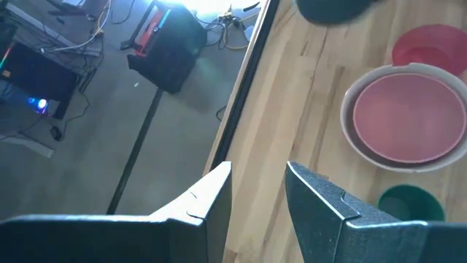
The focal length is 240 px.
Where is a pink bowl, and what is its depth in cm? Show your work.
Location: (411, 116)
Opposite edges: (410, 73), (410, 163)
Span in the image = 163 - 73 = 90 px
Actual span: about 14.9 cm
Distance from the camera = focal length * actual span / span in the image = 240 * 14.9 / 90 = 39.7 cm
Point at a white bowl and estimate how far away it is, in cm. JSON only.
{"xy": [416, 68], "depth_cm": 38.0}
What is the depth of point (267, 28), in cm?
61.9
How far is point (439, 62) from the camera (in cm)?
44.9
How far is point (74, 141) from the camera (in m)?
2.002
